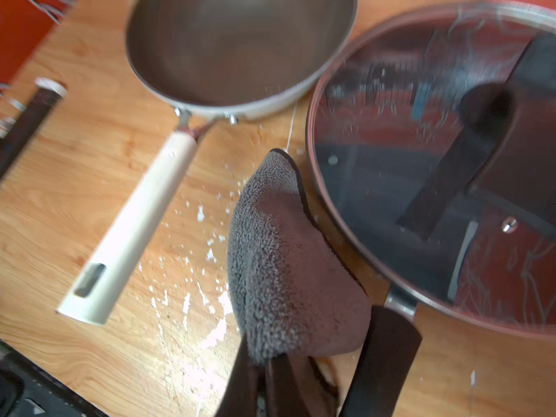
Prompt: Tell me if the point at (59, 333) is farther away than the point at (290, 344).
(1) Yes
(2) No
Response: (1)

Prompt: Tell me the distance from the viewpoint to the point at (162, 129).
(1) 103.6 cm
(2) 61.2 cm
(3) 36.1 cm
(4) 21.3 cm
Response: (3)

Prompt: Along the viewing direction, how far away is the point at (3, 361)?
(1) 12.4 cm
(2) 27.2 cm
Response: (2)

